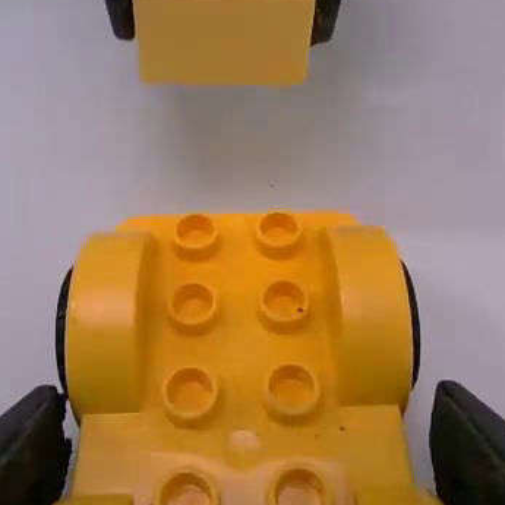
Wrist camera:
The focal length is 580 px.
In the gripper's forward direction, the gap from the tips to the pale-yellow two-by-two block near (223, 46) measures 3.7 cm.
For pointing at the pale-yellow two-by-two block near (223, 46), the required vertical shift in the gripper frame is up.
